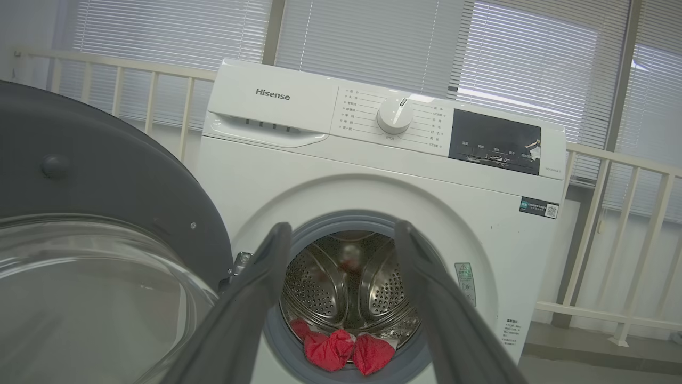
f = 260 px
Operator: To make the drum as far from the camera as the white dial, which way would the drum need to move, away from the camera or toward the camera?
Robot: toward the camera
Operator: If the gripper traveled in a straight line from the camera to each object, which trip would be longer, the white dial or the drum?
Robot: the drum
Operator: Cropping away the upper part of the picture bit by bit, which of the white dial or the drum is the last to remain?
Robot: the drum
